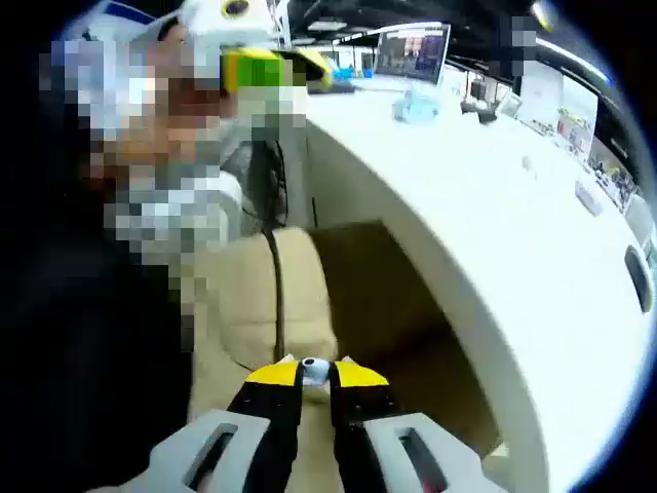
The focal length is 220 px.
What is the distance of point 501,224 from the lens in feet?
0.24

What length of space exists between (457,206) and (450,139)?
0.12 meters

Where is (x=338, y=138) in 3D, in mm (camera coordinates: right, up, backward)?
(13, 89, -139)

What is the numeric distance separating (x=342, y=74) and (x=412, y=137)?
37.91 inches

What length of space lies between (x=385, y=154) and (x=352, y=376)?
124 millimetres

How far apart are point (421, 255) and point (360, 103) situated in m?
0.28

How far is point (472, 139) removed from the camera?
154 millimetres

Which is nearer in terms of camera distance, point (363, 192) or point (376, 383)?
point (376, 383)

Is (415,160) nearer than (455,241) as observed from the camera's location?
No

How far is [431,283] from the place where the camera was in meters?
0.08

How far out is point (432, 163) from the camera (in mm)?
109

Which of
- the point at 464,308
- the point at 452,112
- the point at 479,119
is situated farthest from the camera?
the point at 452,112

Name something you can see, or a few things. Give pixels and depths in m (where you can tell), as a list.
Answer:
- small pale blue-white earbud (314, 369): 0.108 m
- case (420, 102): 0.154 m
- open laptop (411, 46)

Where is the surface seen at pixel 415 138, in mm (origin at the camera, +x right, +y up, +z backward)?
(75, 96, -139)

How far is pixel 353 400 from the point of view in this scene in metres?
0.07

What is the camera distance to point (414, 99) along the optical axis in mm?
152

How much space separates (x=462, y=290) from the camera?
0.06m

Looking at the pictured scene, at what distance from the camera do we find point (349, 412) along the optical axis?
0.205 feet
